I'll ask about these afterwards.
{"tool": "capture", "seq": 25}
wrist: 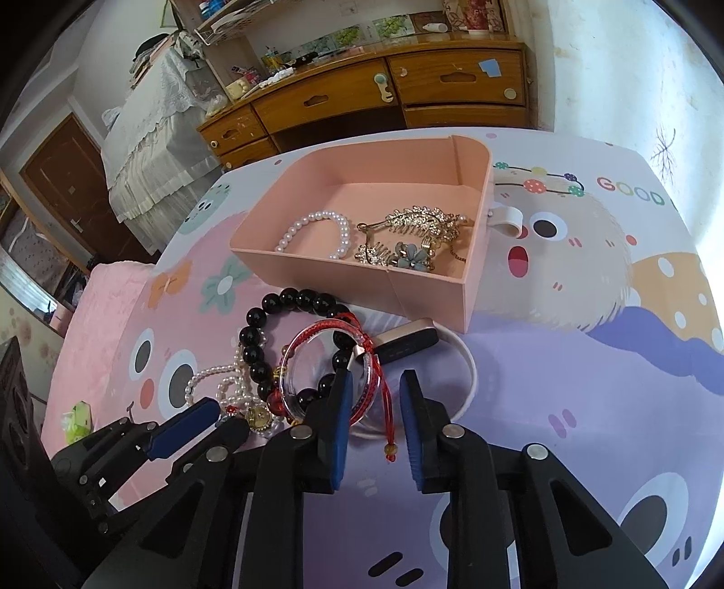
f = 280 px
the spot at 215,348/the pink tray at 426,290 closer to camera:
The pink tray at 426,290.
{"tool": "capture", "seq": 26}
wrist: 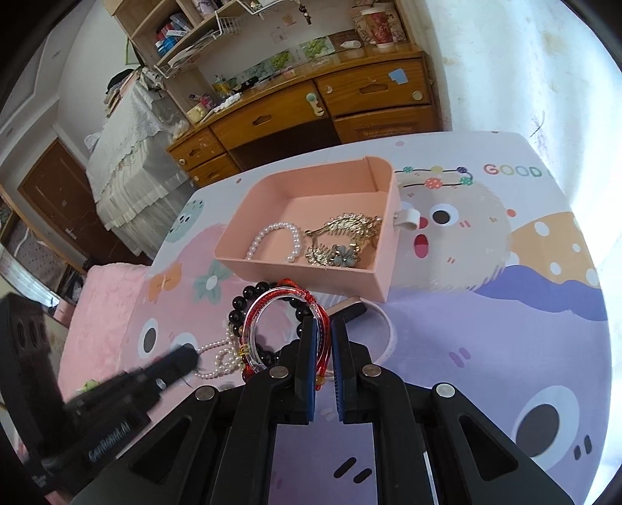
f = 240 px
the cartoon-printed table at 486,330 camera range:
14.2 cm.
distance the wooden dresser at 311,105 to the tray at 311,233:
65.1 cm.
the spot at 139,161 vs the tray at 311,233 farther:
The spot at 139,161.
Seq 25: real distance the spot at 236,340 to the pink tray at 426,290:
15.7 cm.
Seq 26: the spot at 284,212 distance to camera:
30.1 cm.
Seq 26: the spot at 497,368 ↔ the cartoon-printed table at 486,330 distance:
3.0 cm.
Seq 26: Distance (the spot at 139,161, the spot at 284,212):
125.9 cm.
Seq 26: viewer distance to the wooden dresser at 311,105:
66.4 cm.
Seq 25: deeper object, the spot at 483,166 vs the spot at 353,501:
The spot at 483,166.
